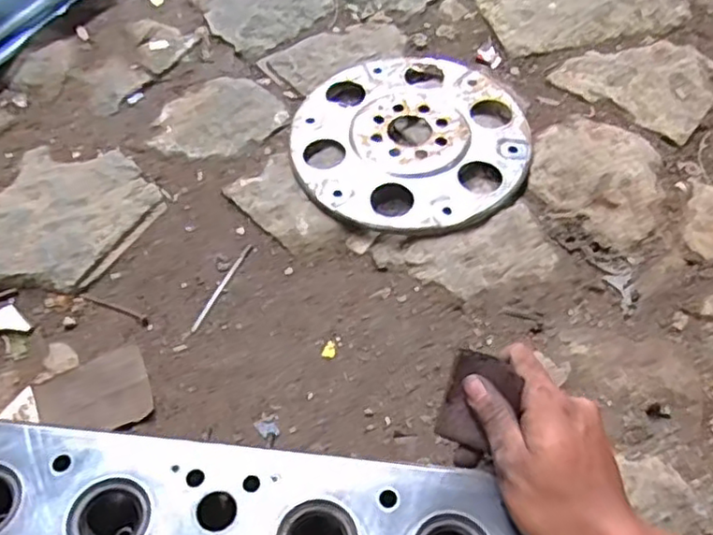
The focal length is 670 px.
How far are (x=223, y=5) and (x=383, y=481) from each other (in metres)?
0.667

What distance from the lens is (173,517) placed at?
0.410 metres

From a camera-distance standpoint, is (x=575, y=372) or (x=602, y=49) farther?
(x=602, y=49)

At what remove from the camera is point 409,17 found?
874 mm

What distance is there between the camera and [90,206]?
694 millimetres

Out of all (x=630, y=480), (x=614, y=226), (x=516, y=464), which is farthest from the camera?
(x=614, y=226)

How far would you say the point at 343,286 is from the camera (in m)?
0.662

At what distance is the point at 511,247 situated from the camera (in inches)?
26.45

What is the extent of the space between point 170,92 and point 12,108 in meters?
0.180

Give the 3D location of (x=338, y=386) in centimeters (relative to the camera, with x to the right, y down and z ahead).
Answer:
(-1.7, 10.9, 60.9)

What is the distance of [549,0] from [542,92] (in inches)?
5.92

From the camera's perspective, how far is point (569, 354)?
2.000 feet

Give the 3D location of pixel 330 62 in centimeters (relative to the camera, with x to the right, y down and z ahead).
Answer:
(-3.1, -25.0, 81.0)

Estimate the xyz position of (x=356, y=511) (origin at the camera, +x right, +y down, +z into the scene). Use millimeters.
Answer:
(0, 152, 415)

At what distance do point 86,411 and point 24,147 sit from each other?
1.079ft

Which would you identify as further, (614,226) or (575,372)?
(614,226)

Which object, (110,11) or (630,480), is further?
(110,11)

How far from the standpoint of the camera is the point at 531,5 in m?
0.861

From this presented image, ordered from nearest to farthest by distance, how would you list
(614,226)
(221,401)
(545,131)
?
(221,401) < (614,226) < (545,131)

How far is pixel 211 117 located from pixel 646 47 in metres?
0.543

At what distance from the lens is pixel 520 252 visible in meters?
0.671

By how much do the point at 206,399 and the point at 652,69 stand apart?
2.136 ft

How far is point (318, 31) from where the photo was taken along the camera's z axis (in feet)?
2.819
